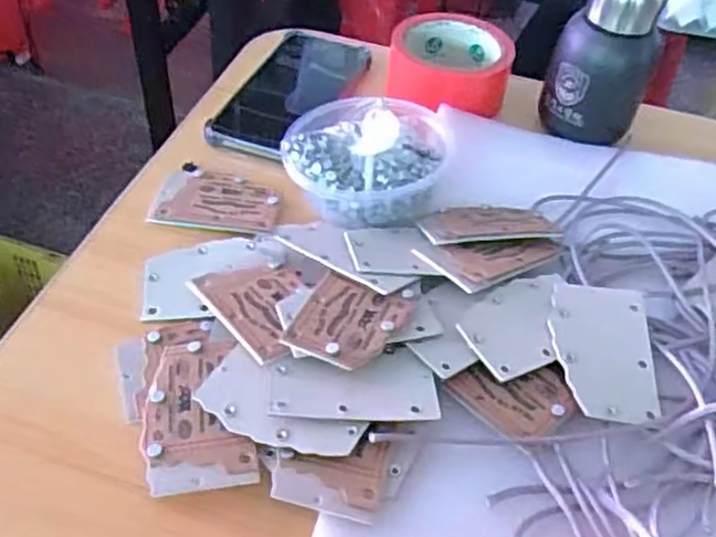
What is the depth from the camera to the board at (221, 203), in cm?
49.3
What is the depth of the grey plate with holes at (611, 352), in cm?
40.0
